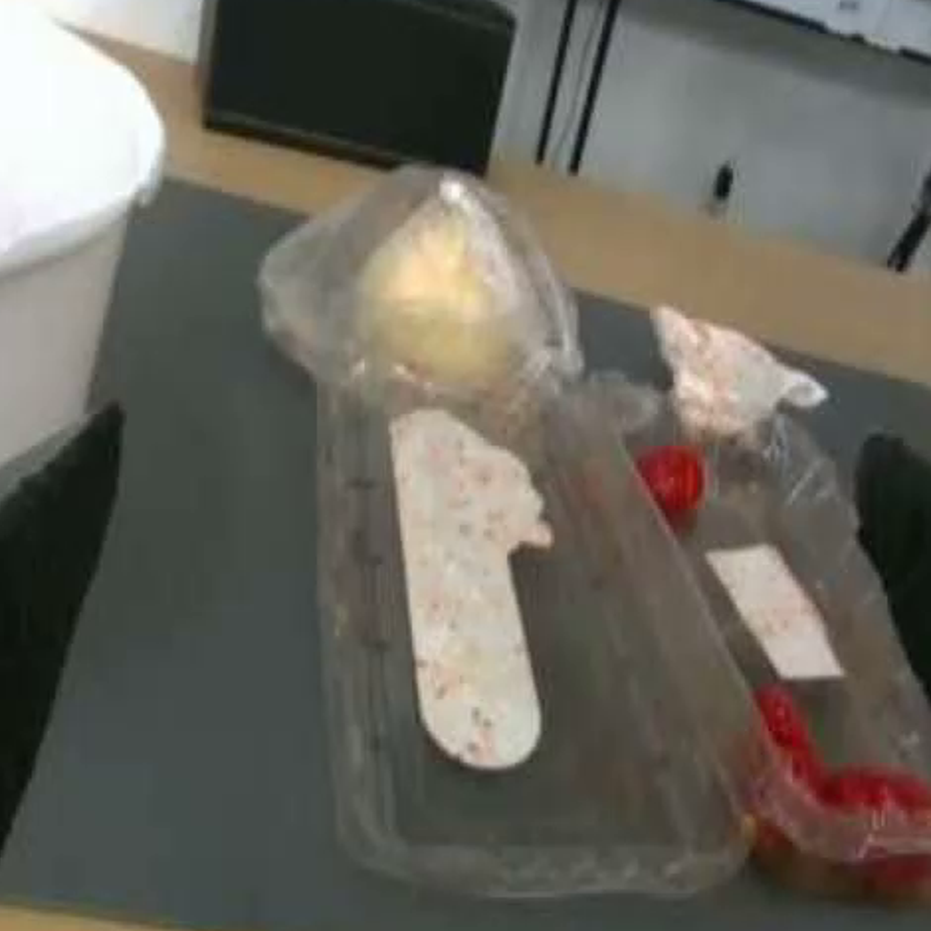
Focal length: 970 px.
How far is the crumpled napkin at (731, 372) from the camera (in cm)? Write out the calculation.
Actual size ≈ 4.8 cm
Endpoints: (709, 436), (745, 335)
Apparent size = sqrt((745 - 709)^2 + (436 - 335)^2) = 107 px
Depth = focal length * actual size / apparent size = 970 * 4.8 / 107 = 43.5 cm
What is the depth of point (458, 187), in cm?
40.3
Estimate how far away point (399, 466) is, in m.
0.34
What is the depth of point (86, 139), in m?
0.29
